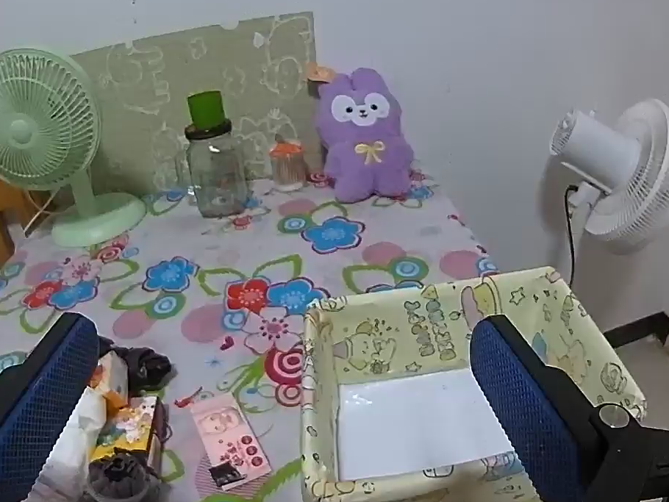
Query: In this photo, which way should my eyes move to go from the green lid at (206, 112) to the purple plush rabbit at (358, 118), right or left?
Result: right
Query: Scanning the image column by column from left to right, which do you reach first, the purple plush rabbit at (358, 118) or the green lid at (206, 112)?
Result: the green lid
